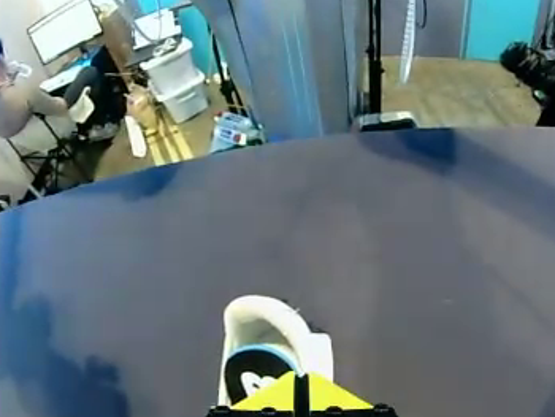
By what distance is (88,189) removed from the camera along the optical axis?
1.814 ft

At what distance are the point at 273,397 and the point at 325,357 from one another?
225 millimetres

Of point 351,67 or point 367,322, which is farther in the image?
point 351,67

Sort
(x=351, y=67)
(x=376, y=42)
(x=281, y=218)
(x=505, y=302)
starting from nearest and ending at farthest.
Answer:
(x=505, y=302) < (x=281, y=218) < (x=351, y=67) < (x=376, y=42)

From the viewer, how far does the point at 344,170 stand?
45.0cm

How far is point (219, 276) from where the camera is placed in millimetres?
383

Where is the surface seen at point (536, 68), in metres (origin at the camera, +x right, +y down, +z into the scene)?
(1.748, -1.043, 1.663)

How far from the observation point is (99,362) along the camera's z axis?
339 millimetres

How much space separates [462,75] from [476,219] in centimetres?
203.2

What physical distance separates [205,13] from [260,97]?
0.257 m

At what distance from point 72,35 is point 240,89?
1934 millimetres

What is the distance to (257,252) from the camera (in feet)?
1.289

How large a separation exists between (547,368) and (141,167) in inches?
77.62

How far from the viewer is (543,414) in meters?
0.203

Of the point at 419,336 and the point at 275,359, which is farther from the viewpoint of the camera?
the point at 419,336

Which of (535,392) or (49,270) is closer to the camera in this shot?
(535,392)

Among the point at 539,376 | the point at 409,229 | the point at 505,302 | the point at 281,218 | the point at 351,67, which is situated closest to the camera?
the point at 539,376

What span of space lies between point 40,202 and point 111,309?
0.373 m

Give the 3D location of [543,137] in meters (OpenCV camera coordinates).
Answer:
(0.444, -0.137, 0.430)

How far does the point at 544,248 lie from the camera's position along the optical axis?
315mm

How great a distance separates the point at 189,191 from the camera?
1.591ft

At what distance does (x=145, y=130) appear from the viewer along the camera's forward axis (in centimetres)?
201.2

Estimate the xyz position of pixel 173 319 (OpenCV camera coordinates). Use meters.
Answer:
(-0.122, 0.125, 0.359)
